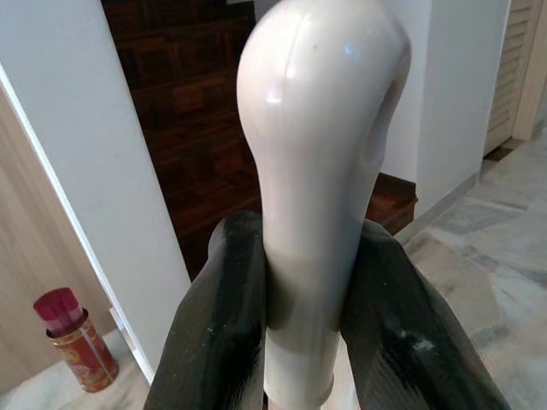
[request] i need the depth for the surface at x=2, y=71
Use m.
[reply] about 0.441 m
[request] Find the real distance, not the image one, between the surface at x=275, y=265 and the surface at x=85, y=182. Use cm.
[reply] about 56.0 cm
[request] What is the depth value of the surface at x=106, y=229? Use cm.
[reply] about 58.5 cm
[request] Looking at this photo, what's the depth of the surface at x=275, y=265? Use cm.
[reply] about 7.1 cm
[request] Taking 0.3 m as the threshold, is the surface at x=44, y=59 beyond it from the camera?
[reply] yep
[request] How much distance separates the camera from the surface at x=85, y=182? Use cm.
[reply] about 54.2 cm
